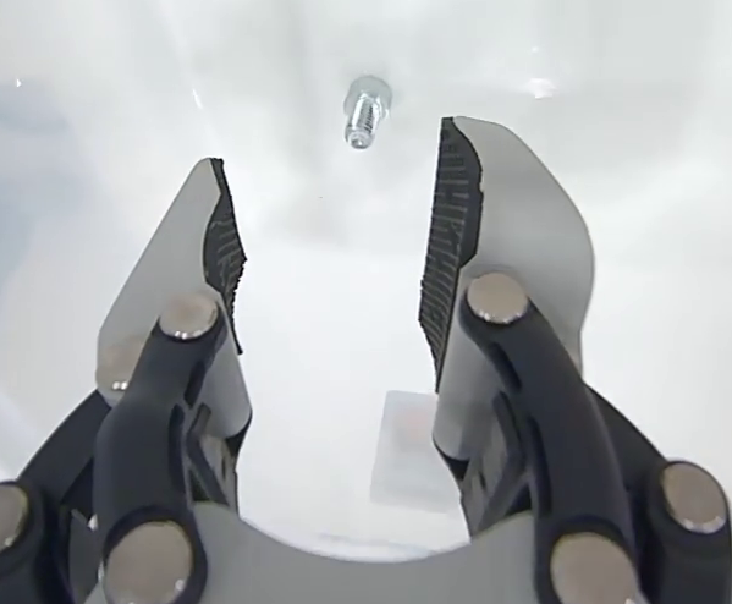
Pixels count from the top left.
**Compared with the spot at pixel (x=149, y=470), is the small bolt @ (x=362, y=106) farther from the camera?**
yes

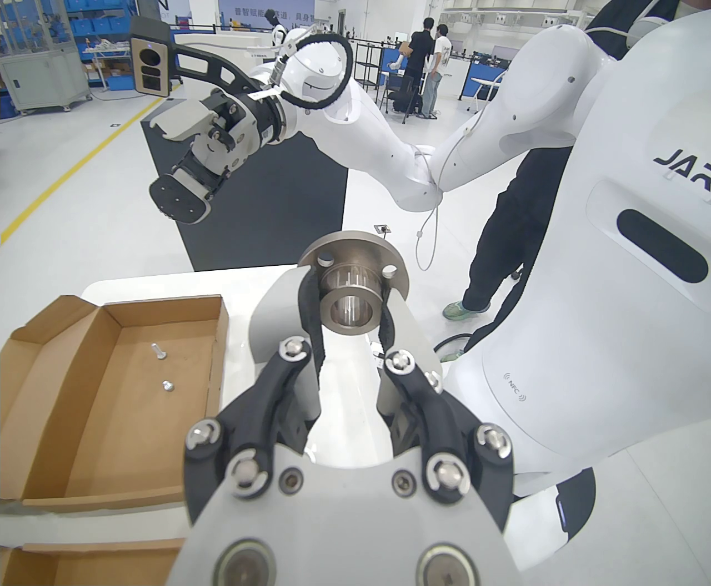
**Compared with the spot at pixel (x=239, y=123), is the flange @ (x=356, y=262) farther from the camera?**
no

